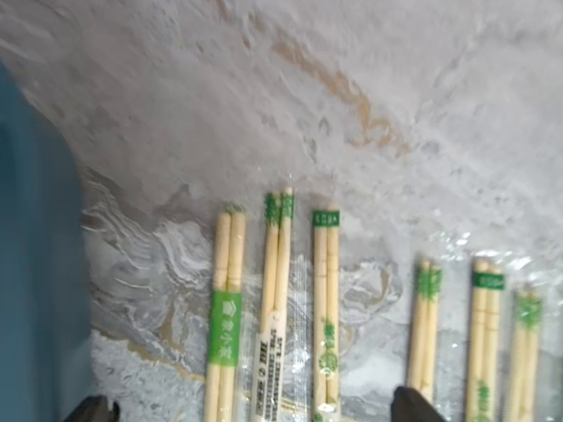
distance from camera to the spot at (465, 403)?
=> around 7 in
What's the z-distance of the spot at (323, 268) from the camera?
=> around 6 in
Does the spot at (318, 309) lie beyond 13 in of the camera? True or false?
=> false
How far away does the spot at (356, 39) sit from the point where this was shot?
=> around 7 in
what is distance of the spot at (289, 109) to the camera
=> around 6 in
